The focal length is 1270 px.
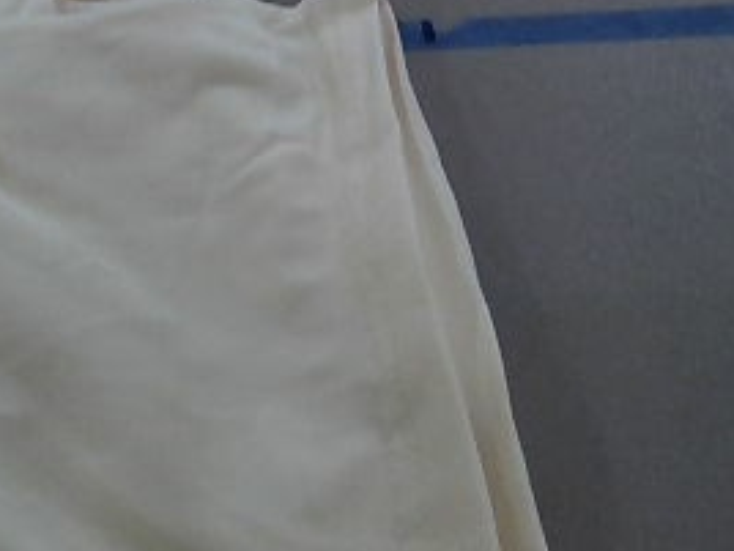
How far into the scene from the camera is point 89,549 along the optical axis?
0.27 m

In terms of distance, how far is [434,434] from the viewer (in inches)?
11.23

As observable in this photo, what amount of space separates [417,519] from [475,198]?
0.09 meters

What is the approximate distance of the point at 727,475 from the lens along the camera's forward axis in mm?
284

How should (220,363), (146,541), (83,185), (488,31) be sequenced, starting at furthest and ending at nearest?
(488,31), (83,185), (220,363), (146,541)

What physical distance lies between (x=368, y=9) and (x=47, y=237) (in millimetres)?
106

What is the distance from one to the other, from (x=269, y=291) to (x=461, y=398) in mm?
53

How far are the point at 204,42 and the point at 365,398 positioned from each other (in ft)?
0.35

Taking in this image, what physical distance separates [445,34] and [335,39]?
0.03 meters

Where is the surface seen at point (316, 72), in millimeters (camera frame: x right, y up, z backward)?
(-14, 54, -334)

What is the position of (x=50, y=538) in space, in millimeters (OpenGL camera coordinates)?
(-67, -55, -275)

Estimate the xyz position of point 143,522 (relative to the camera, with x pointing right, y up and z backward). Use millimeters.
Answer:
(-48, -52, -277)

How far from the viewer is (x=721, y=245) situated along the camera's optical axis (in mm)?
308

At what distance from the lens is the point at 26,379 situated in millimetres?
289

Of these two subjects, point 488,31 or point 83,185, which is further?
point 488,31

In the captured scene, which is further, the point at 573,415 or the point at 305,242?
the point at 305,242

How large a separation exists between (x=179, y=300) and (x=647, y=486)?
4.53 inches

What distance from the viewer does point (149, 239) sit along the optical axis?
31.0cm

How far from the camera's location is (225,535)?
0.28 meters

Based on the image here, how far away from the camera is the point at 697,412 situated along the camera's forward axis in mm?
290

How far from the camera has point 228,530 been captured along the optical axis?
27.7 centimetres

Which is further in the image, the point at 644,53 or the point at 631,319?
the point at 644,53

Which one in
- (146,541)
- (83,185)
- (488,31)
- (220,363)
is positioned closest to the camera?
(146,541)
